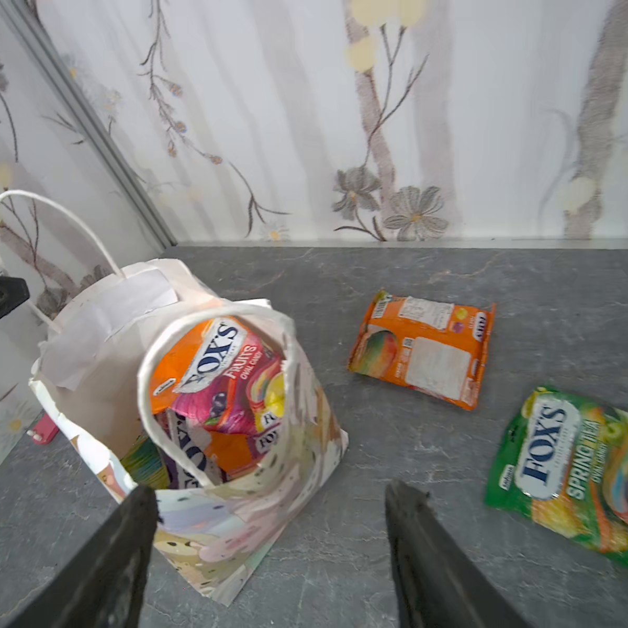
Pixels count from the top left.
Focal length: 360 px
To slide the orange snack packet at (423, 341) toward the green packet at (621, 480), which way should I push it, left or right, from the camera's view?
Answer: right
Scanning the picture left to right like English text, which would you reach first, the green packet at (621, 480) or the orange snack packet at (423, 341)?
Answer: the orange snack packet
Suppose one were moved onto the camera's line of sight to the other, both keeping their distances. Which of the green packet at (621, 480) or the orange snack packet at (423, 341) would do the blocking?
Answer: the green packet
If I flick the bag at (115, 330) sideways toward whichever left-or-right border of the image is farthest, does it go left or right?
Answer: right
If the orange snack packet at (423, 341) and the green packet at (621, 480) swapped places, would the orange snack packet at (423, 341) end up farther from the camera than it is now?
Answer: no
